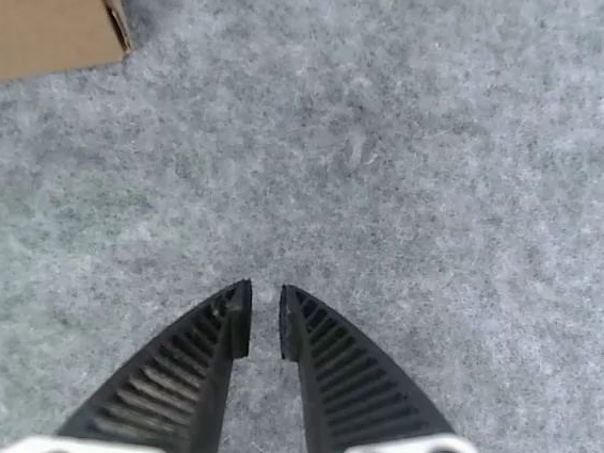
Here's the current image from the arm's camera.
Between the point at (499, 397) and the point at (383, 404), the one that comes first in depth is the point at (383, 404).
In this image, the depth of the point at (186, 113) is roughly 19.9 centimetres.
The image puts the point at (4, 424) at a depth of 18.3 centimetres.
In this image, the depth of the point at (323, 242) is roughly 20.3 centimetres.
